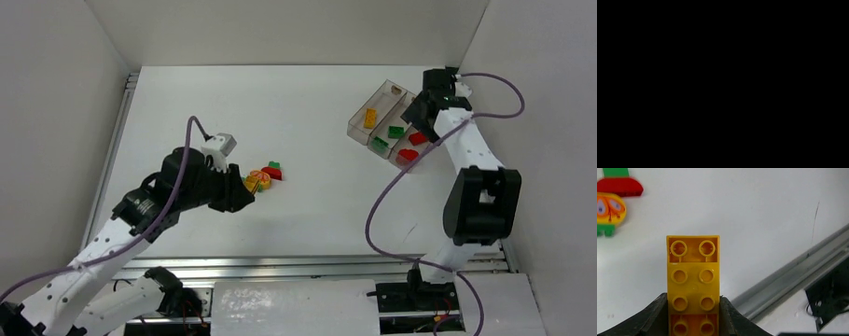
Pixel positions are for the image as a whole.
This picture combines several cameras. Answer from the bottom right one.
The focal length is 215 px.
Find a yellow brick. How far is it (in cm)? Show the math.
Location: (693, 286)
Edge pixels: (667, 287), (719, 287)
Span in the image = 719 - 667 = 52 px
Real span ≈ 3.2 cm
Distance from the camera = focal length * real span / span in the image = 215 * 3.2 / 52 = 13.2 cm
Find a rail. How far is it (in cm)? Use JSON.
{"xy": [812, 260], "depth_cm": 50.8}
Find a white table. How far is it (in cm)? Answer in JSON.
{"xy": [774, 192], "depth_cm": 43.0}
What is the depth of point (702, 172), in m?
0.362
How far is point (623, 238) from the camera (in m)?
0.313
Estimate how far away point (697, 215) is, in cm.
36.1
